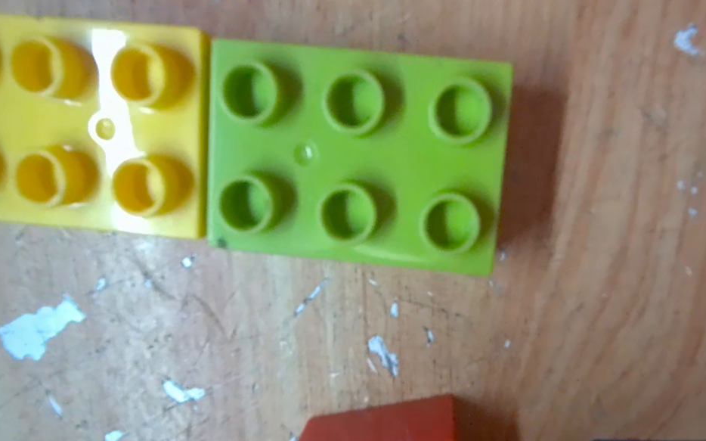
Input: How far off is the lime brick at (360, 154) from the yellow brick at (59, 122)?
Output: 50 mm.
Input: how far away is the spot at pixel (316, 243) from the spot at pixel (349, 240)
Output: 7 mm.
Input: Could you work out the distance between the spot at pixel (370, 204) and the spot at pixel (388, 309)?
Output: 31 mm.
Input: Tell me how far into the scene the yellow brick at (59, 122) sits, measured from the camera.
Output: 91 mm.
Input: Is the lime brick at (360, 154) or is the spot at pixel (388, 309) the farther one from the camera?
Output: The spot at pixel (388, 309).
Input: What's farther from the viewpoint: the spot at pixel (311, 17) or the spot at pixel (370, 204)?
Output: The spot at pixel (311, 17).
